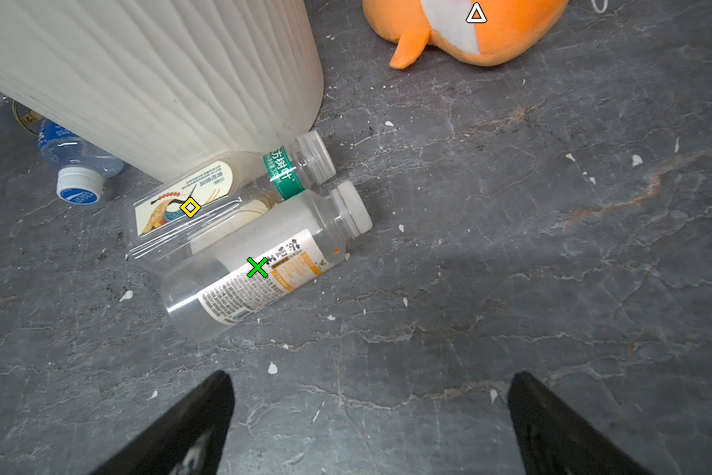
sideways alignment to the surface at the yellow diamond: left: 13.0 centimeters
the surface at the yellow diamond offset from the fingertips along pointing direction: 13.0 centimeters
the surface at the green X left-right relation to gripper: left
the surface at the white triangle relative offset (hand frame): right: 8.5 centimeters, up: 12.4 centimeters, forward: 20.4 centimeters
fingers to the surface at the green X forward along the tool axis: 9.5 centimeters
